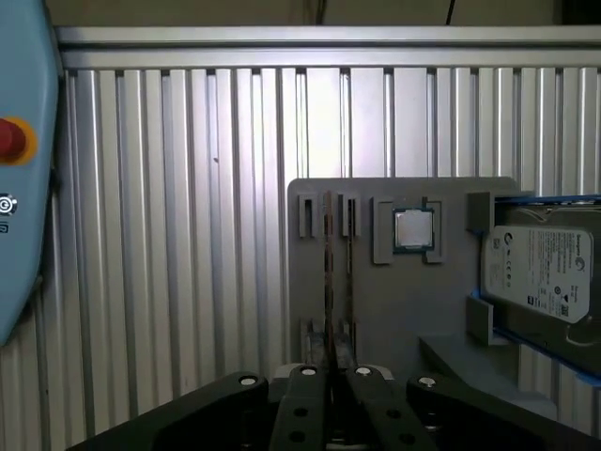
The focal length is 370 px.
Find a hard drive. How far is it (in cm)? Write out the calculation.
Pixel: (541, 258)
Opposite edges: (540, 198), (540, 349)
Size in pixels = 349 - 198 = 151 px
True size ≈ 10.5 cm
Distance from the camera = focal length · true size / size in pixels = 370 · 10.5 / 151 = 25.7 cm
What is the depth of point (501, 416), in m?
0.085
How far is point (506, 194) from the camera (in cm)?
29.0
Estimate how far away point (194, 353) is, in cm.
33.3
